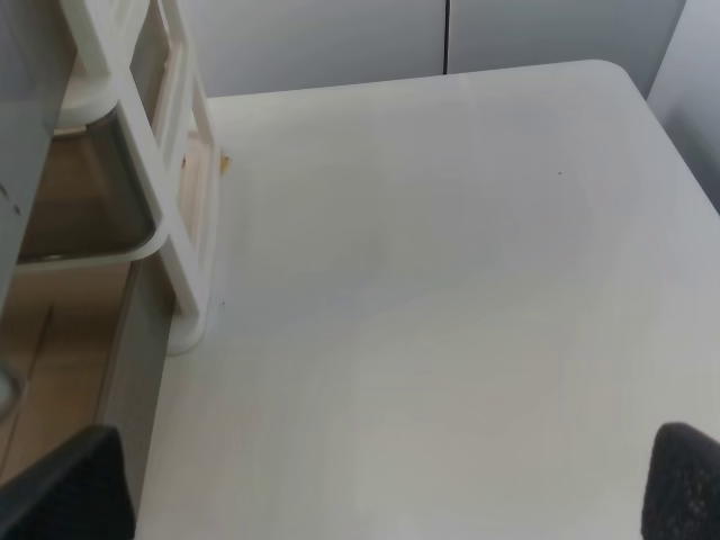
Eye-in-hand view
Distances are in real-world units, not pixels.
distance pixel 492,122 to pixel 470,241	14.9 centimetres.
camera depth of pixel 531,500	36.6 centimetres.
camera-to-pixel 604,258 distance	48.1 centimetres.
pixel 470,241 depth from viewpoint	50.1 centimetres.
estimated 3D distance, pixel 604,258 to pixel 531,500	19.3 centimetres.
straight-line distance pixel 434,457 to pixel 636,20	56.7 centimetres.
